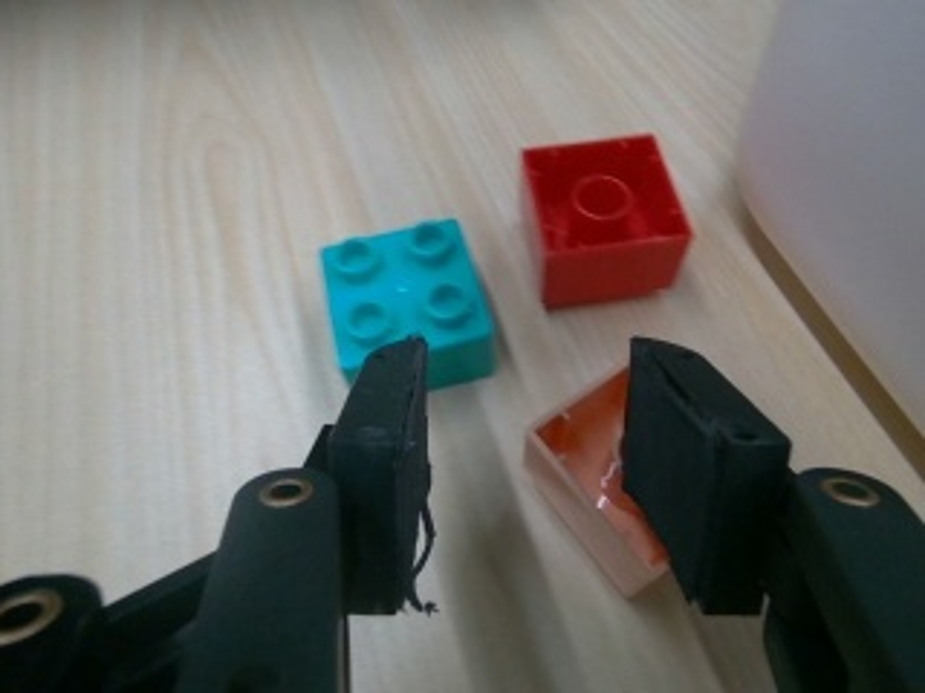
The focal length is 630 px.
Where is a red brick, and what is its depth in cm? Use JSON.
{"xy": [605, 218], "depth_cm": 13.5}
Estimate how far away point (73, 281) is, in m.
0.158
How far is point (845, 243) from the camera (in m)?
0.121
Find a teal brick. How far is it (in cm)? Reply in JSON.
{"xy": [411, 301], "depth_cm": 12.9}
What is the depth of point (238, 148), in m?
0.180
